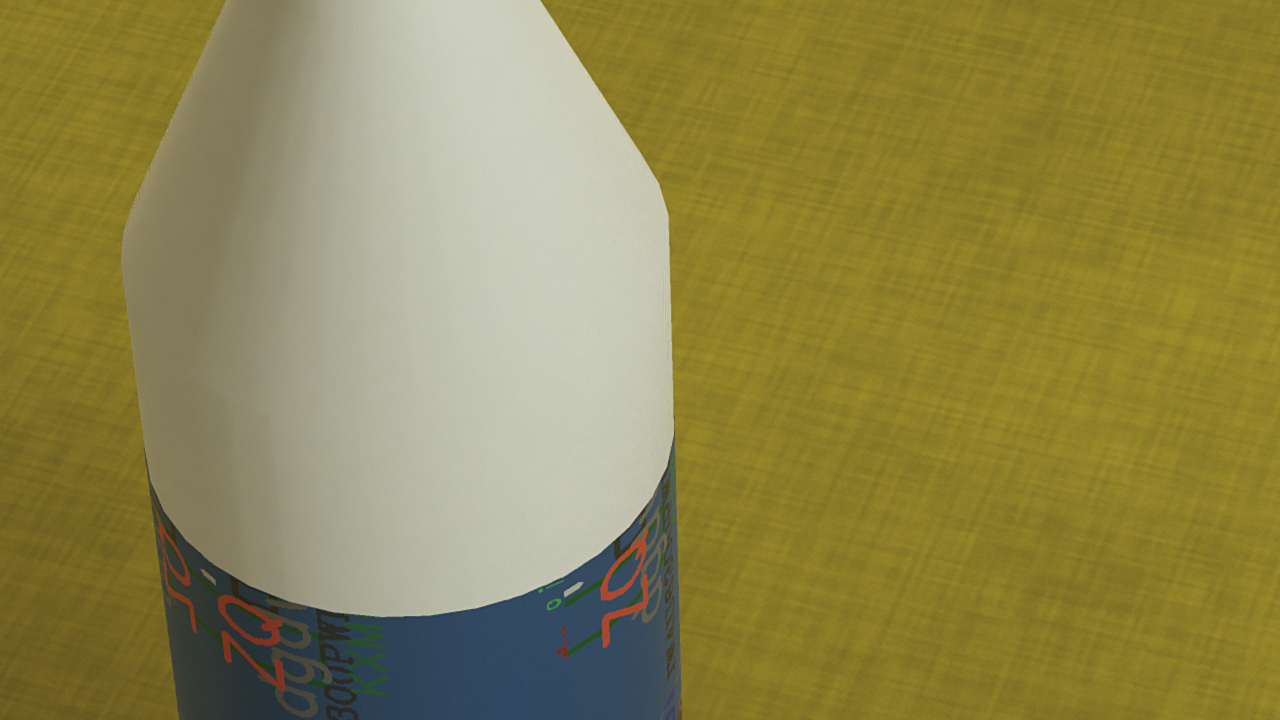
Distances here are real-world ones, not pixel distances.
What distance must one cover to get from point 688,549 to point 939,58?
0.15 meters

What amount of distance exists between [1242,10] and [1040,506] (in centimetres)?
15.0

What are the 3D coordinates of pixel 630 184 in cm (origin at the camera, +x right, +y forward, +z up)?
(-0.1, 67.2, 2.4)

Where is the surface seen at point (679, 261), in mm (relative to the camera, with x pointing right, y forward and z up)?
(8, 955, 19)

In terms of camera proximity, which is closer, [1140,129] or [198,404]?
[198,404]

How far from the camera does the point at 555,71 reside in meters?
0.66

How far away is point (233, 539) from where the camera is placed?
680mm

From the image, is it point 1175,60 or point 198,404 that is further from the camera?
point 1175,60

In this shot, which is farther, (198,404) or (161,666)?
(161,666)

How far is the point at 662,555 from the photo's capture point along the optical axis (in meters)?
0.71

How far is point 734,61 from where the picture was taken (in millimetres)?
998

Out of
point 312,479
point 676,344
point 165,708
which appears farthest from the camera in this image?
point 676,344

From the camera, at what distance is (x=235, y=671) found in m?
0.70

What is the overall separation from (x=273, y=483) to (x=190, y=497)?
0.068 ft

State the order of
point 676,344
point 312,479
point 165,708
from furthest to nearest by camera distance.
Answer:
point 676,344 > point 165,708 > point 312,479

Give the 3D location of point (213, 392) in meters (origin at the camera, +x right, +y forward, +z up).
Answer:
(-0.057, 0.662, -0.004)

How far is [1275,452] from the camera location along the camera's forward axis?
0.91 m

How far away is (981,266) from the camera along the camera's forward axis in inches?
37.48

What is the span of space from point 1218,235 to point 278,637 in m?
0.32

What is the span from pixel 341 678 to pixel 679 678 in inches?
2.67

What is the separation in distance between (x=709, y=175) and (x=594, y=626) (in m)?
0.29

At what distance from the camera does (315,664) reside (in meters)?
0.69

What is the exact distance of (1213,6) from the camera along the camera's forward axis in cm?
100.8
